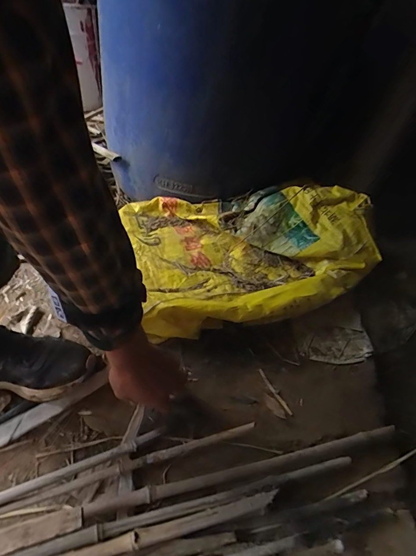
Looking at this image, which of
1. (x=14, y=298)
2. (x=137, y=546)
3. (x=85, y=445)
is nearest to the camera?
(x=137, y=546)

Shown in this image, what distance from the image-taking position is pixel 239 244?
0.718m

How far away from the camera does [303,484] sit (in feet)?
1.533

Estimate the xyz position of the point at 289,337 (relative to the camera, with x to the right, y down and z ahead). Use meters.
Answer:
(0.154, 0.112, 0.629)

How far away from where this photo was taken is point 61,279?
0.950 feet

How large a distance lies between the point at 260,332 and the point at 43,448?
39.8 cm

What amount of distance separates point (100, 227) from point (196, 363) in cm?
38.3

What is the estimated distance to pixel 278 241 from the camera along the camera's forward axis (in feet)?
2.374

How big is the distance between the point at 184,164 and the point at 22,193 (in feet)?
1.724

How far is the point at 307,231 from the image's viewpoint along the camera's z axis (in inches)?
28.11

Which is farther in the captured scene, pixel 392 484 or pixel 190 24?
pixel 190 24

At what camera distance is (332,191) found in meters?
0.727

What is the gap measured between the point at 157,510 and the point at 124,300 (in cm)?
27.3

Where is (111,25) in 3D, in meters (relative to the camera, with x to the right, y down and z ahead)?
(-0.176, -0.457, 0.605)

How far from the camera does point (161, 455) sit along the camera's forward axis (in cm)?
45.2

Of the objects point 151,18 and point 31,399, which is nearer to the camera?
point 31,399

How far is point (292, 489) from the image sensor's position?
1.506 feet

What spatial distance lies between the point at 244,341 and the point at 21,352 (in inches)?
14.42

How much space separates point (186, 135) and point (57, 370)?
48.8cm

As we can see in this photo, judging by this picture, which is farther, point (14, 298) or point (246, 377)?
point (14, 298)

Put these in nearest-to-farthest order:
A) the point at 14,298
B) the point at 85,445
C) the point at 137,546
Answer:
the point at 137,546 → the point at 85,445 → the point at 14,298

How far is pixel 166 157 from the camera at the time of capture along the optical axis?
2.302ft

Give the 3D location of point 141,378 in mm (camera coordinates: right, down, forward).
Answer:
(-85, 129, 430)
